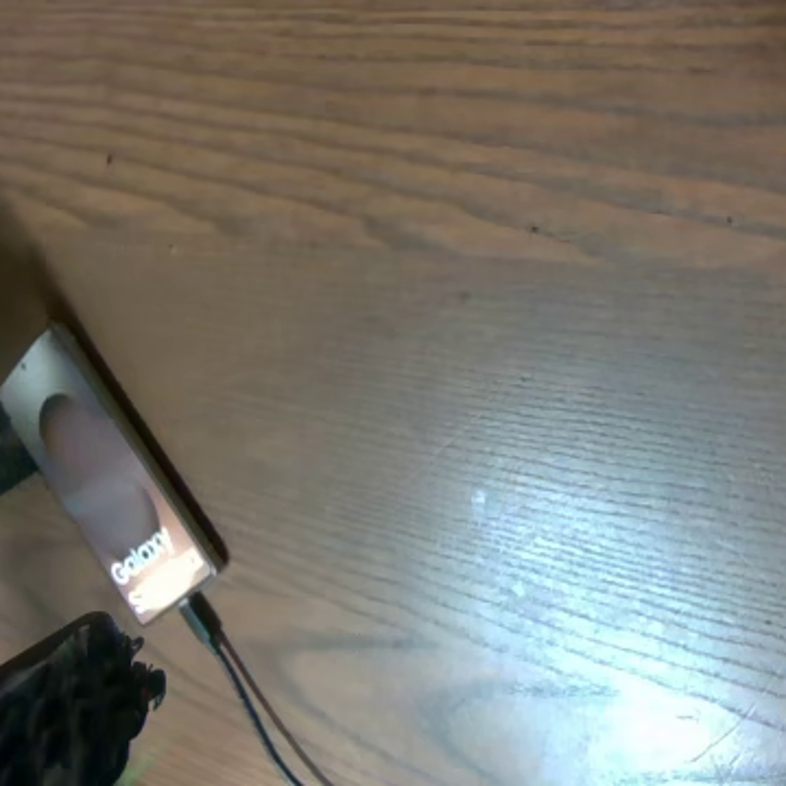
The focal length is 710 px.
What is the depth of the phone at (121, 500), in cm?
39.0
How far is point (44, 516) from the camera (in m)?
0.421
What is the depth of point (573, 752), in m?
0.316
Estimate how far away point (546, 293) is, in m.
0.283
